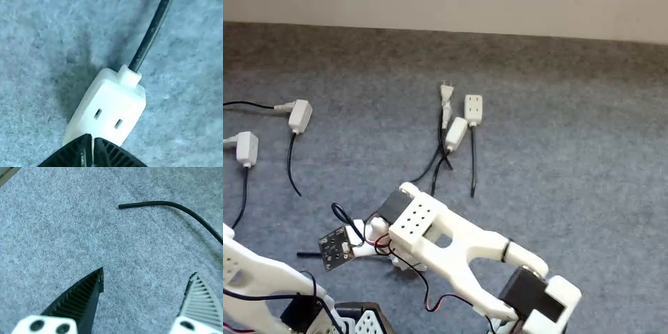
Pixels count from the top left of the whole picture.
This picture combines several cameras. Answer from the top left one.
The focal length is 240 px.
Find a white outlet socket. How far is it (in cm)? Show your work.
Location: (106, 106)
Opposite edges: (82, 97), (133, 127)
Size in pixels = sqrt((133 - 82)**2 + (127 - 97)**2) = 59 px
True size ~ 3.2 cm
Distance from the camera = focal length * true size / size in pixels = 240 * 3.2 / 59 = 13.0 cm
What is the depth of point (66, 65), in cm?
13.5
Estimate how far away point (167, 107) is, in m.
0.144
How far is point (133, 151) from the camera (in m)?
0.158
